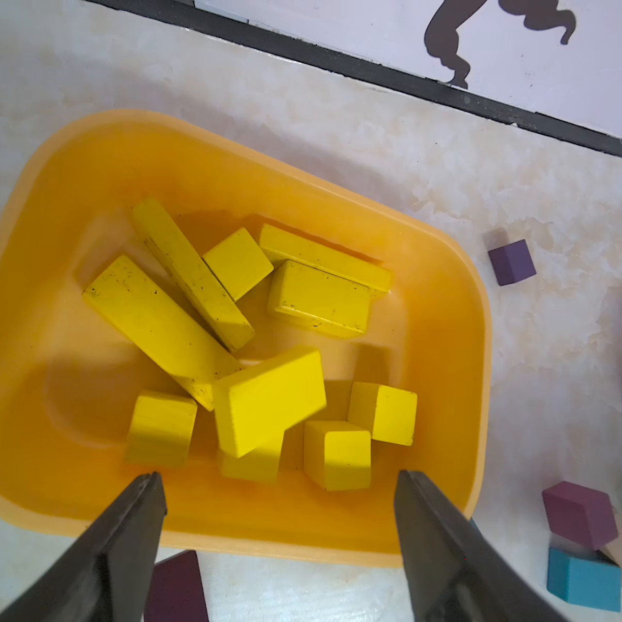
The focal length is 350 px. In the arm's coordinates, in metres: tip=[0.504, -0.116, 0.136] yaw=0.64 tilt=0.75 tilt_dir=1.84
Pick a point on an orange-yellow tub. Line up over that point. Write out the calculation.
Orange-yellow tub: pixel (1, 334)
Where the gripper would land: (232, 451)
Offset right in the image ≈ -0.093 m
Offset up in the image ≈ 0.046 m
Image right, in the arm's axes = (cos(yaw), sin(yaw)) = (cos(0.64), sin(0.64)) = (0.802, 0.597)
Image up, in the arm's axes = (-sin(yaw), cos(yaw)) = (-0.597, 0.802)
Move = offset right × image right + offset up × image up = -0.093 × (0.802, 0.597) + 0.046 × (-0.597, 0.802) = (-0.102, -0.019) m
Target = tip + move = (0.504, -0.116) + (-0.102, -0.019) = (0.402, -0.135) m
Length of the move = √((-0.102)² + (-0.019)²) = 0.104 m
Already lined up (within 0.02 m)? 0.104 ≥ 0.02, so no
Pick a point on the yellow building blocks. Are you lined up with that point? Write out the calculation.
Yellow building blocks: pixel (267, 403)
Where the gripper would land: (232, 451)
Offset right in the image ≈ 0.017 m
Offset up in the image ≈ 0.018 m
Image right, in the arm's axes = (cos(yaw), sin(yaw)) = (cos(0.64), sin(0.64)) = (0.802, 0.597)
Image up, in the arm's axes = (-sin(yaw), cos(yaw)) = (-0.597, 0.802)
Move = offset right × image right + offset up × image up = 0.017 × (0.802, 0.597) + 0.018 × (-0.597, 0.802) = (0.003, 0.025) m
Target = tip + move = (0.504, -0.116) + (0.003, 0.025) = (0.507, -0.091) m
Length of the move = √(0.003² + 0.025²) = 0.025 m
Lined up (within 0.02 m)? 0.025 ≥ 0.02, so no
